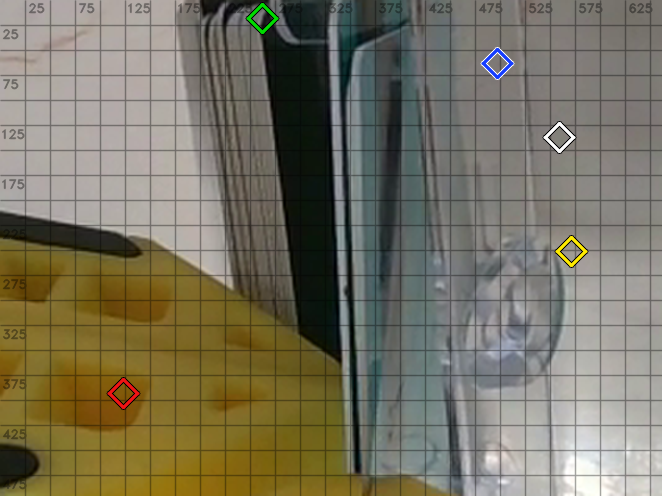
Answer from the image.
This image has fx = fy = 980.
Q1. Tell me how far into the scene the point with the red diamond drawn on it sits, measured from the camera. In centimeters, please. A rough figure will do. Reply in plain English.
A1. About 10cm from the camera.

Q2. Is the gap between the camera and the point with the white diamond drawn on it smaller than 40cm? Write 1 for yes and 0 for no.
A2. 1

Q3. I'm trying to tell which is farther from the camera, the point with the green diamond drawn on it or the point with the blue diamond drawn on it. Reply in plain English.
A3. The point with the blue diamond drawn on it is farther.

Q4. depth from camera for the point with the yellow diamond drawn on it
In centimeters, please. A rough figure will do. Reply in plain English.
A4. Looks like 21cm.

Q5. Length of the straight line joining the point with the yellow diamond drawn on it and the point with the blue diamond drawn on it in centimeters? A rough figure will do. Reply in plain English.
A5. They're about 4cm apart.

